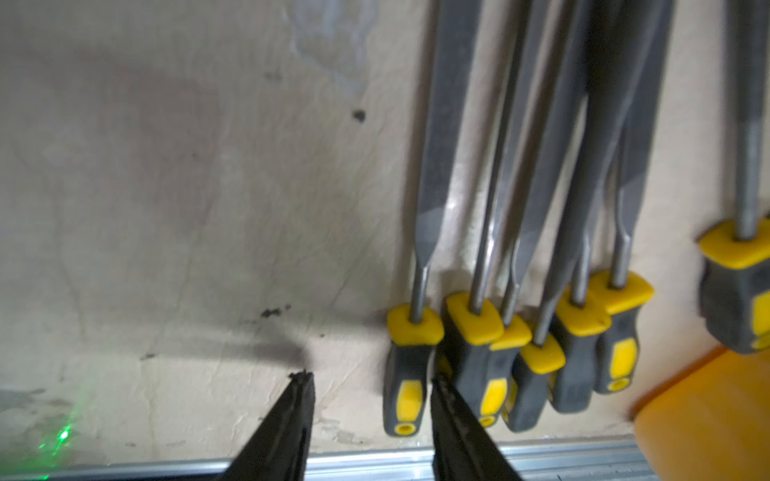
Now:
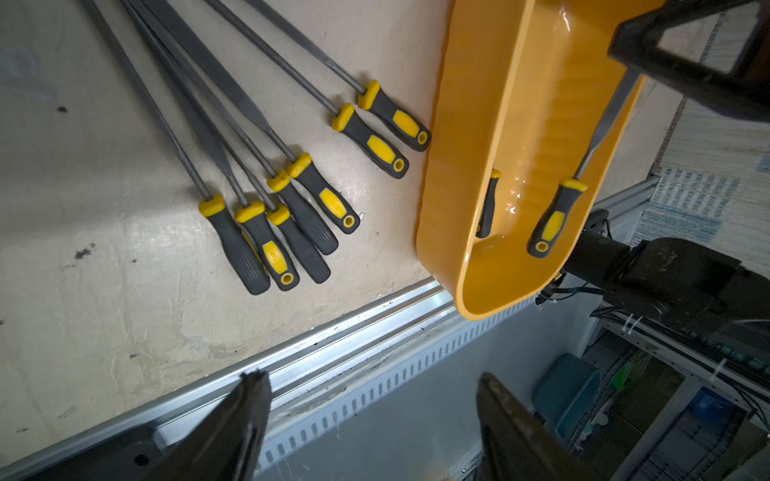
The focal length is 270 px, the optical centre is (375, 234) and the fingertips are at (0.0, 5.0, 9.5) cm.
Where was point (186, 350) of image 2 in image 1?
[316, 428]
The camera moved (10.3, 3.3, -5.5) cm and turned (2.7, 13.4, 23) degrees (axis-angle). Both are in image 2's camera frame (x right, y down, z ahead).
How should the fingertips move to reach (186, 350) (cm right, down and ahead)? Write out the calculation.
Same point in image 1: (316, 428)
Lens distortion: small
Corrected for the turn = (316, 428) rotated by (-2.7, -13.4, -23) degrees = (337, 479)
Disparity in x = 337 - 186 = 151 px
Pixels from centre = 337 - 375 = -38 px
Depth = (focal length * move right - pixels from centre * move ahead) / disparity = (270 * 10.3 - (-38) * (-5.5)) / 151 = (2781 - 209) / 151 = 2572 / 151 = 17.0 cm
Right of the camera ≈ -11.9 cm
Down from the camera ≈ 6.8 cm
Offset = (right, down, depth) - fingertips = (-11.9, 6.8, 17.0) - (0.0, 5.0, 9.5) = (-11.9, 1.8, 7.5) cm
If I closed now, would that point be between the fingertips? no
